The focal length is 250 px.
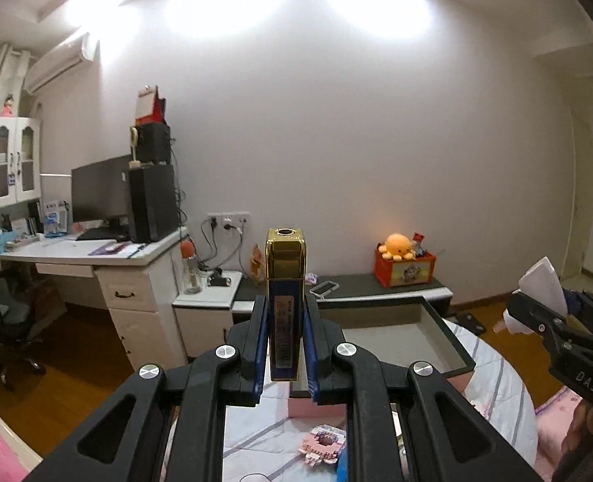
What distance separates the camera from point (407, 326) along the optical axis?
0.47 m

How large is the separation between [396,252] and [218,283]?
96.1 centimetres

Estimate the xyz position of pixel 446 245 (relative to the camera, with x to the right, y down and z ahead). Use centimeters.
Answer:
(102.3, 3.1, 150.0)

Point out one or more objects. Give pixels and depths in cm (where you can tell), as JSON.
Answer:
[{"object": "desk", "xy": [70, 248], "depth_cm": 98.0}, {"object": "white holder", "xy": [544, 285]}, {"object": "pink storage box", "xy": [390, 335], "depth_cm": 45.3}, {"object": "orange plush", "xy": [399, 245], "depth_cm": 126.6}, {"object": "low cabinet", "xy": [358, 286], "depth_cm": 133.4}, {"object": "pink brick toy", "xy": [323, 443], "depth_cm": 22.6}]

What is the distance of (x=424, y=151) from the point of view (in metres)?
1.33

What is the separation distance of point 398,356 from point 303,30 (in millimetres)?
1605

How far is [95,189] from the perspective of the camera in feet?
3.69

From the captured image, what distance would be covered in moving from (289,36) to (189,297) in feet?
5.12

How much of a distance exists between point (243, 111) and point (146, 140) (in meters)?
0.54

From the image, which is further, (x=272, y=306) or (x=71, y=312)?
(x=71, y=312)

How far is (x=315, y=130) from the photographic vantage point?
1.28 meters

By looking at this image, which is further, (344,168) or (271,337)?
(344,168)

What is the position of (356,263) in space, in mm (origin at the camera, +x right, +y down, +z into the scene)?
(364, 133, 1495)

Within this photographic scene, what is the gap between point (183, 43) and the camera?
1069 mm

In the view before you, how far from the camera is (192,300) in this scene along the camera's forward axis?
1126mm

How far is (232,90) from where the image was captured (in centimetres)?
118.9

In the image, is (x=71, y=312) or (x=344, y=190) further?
(x=71, y=312)

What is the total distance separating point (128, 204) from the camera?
0.99 metres
